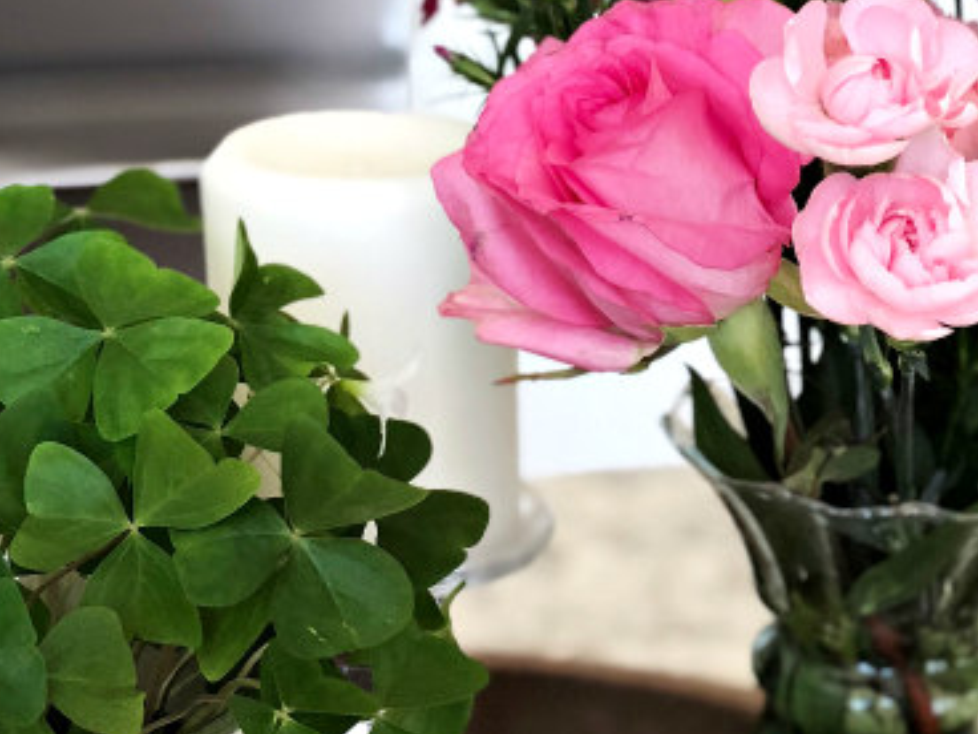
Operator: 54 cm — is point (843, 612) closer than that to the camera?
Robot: No
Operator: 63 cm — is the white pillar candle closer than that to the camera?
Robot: No
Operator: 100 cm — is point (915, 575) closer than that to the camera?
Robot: Yes
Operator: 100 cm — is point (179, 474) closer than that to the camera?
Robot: Yes
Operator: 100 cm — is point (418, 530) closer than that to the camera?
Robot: Yes
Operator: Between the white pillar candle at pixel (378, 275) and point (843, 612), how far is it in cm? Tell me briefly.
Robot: Point (843, 612) and the white pillar candle at pixel (378, 275) sit about 13.7 cm from each other.
